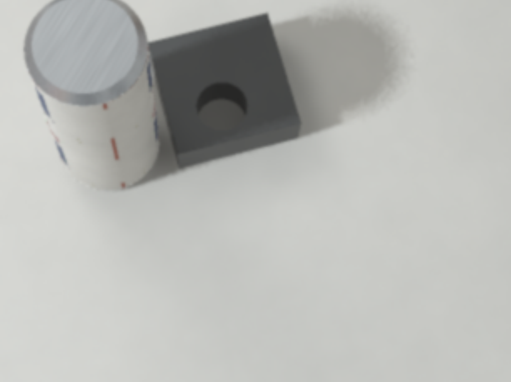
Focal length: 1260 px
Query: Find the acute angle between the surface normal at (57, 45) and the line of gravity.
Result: 0°.
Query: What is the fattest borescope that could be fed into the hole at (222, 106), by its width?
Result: 0.026 m.
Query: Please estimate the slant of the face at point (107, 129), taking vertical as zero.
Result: 0°.
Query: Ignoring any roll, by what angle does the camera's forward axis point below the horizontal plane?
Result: 73°.
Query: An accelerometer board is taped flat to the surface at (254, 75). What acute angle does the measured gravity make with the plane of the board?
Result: 90°.
